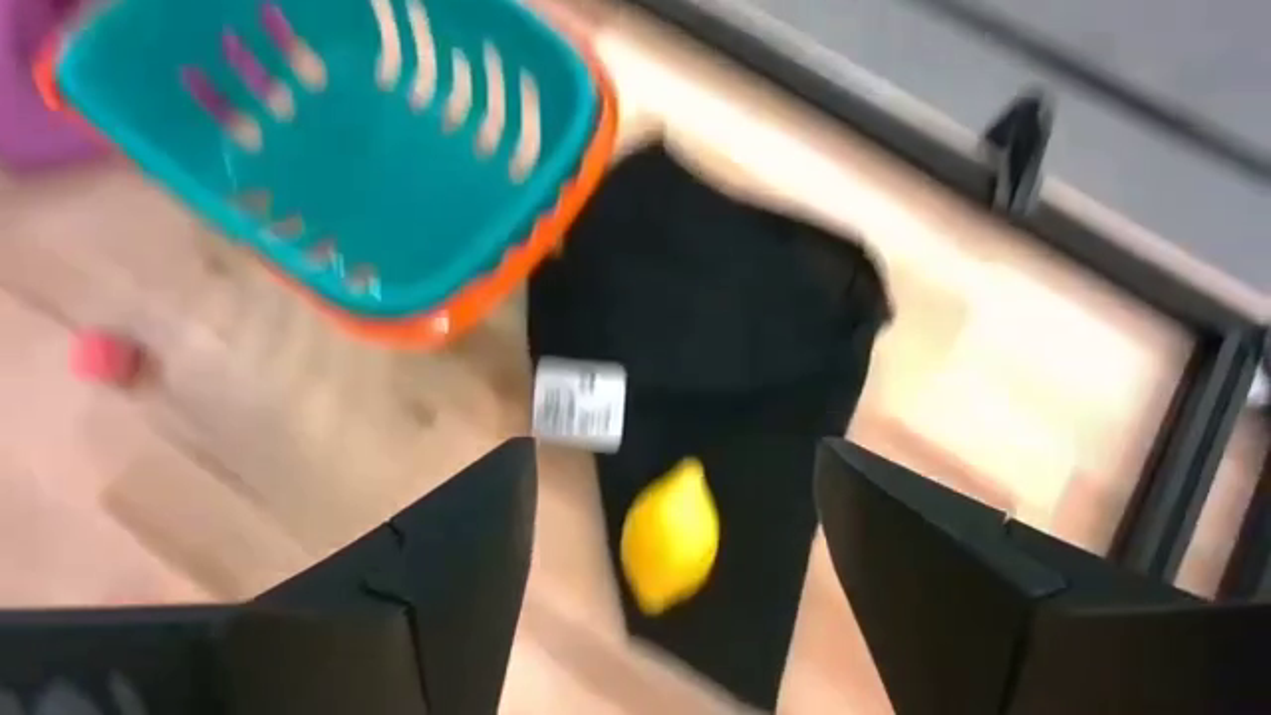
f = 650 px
How far should the jaws open to grab the yellow lemon in millimetres?

46 mm

Estimate the actual length of the yellow lemon. Give it in millimetres.

66 mm

From this vantage point, how far off is the yellow lemon in millimetres?

305 mm

